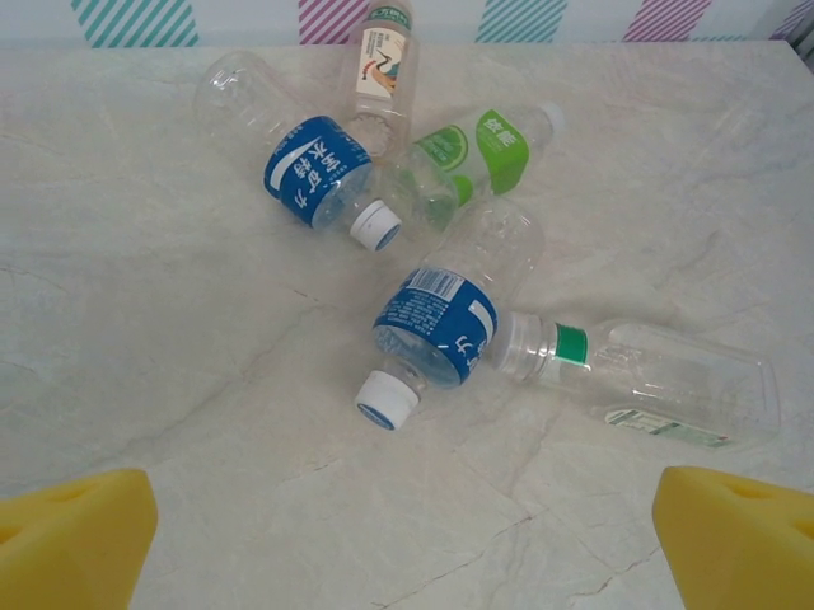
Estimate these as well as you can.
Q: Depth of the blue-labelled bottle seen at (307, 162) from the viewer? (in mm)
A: 315
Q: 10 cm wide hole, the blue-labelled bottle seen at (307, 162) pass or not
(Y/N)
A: Y.
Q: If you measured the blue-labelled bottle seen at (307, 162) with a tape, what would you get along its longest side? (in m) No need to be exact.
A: 0.17
